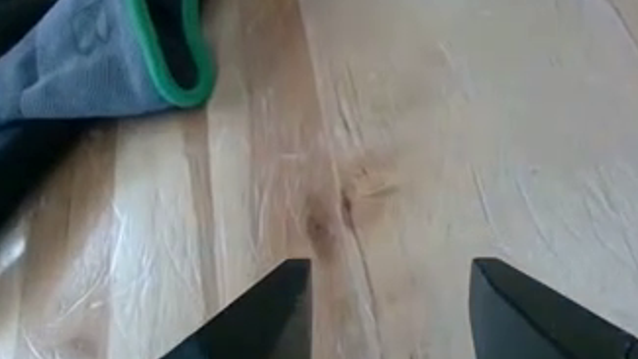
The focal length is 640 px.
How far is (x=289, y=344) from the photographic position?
0.08m

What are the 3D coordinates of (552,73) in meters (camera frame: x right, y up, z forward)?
(0.062, 0.028, 0.166)

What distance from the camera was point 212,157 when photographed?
0.718ft

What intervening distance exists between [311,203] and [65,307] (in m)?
0.10

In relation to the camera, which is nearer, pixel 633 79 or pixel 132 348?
pixel 633 79

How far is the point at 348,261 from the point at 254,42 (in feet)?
0.34

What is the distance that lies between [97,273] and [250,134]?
7.2 centimetres

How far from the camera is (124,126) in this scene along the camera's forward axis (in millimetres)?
254

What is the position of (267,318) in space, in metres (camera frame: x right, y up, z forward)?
(-0.006, -0.018, 0.080)

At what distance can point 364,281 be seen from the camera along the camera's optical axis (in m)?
0.17

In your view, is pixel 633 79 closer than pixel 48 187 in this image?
Yes

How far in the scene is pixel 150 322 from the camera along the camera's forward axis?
199 millimetres

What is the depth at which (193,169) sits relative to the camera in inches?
8.70

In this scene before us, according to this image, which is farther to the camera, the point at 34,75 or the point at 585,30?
the point at 34,75

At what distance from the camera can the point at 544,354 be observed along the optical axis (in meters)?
0.07

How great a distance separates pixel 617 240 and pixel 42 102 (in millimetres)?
208

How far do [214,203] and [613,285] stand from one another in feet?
0.40

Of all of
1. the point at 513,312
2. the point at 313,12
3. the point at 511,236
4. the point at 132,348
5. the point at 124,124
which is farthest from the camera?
the point at 124,124

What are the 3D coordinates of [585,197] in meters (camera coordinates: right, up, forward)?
(0.063, -0.004, 0.147)

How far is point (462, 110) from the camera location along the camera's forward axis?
0.577 ft

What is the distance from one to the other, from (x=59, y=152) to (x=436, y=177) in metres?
0.17

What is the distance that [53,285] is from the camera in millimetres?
231

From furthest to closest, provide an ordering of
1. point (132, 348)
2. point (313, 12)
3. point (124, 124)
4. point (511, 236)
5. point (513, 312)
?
1. point (124, 124)
2. point (313, 12)
3. point (132, 348)
4. point (511, 236)
5. point (513, 312)
